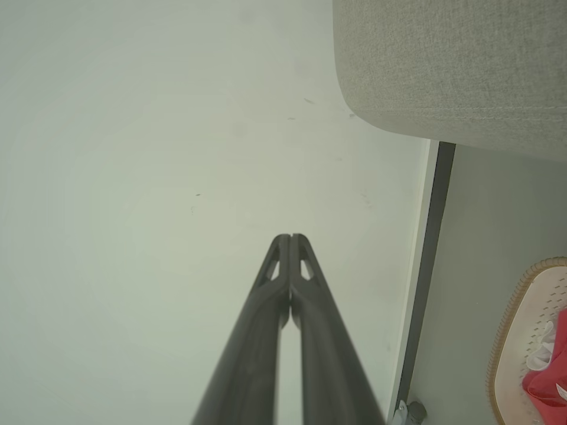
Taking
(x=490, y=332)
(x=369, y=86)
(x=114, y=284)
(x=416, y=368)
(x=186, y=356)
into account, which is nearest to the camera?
(x=369, y=86)

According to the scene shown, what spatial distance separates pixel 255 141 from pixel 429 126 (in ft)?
1.38

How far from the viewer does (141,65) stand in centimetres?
55.4

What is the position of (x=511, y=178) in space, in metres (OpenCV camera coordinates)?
(0.450, -0.069, 0.544)

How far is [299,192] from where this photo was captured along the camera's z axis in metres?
0.69

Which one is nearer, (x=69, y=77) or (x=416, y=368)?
(x=69, y=77)

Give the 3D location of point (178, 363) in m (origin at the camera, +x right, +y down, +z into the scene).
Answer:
(-0.296, 0.425, 0.798)

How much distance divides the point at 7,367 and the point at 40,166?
55.9 centimetres

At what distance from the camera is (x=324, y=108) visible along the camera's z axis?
631mm

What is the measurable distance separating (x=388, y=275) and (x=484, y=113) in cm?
69.8

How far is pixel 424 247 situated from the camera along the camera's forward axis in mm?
781

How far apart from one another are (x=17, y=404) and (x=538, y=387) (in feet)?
3.96

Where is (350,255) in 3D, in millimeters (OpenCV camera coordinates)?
(181, 116, 770)

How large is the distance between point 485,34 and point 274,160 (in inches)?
20.38

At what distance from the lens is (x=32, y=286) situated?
659 millimetres

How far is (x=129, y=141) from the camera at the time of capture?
1.949ft

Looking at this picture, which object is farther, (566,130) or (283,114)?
(283,114)

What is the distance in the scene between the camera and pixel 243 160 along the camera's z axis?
643 millimetres

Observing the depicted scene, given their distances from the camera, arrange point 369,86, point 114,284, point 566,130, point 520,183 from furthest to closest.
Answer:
point 114,284 > point 520,183 > point 369,86 > point 566,130

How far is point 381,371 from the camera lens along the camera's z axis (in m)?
0.96

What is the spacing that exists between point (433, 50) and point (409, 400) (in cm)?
119.5

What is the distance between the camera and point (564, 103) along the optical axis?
129mm

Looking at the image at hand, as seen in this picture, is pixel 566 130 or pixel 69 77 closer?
pixel 566 130
